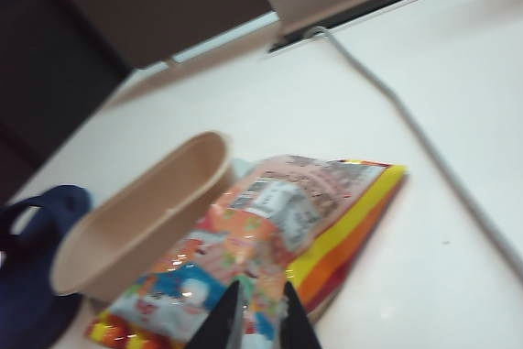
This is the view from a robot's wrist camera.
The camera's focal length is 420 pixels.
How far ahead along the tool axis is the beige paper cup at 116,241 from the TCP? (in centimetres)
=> 23.3
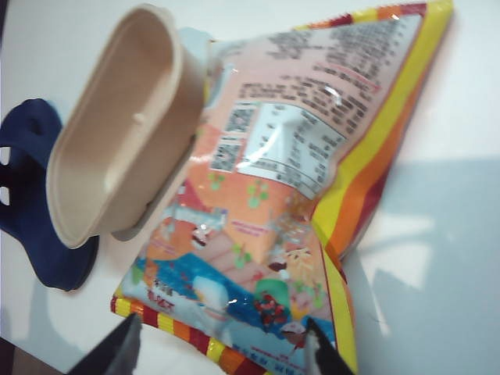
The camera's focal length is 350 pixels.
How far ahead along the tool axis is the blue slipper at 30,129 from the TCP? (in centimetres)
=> 30.4
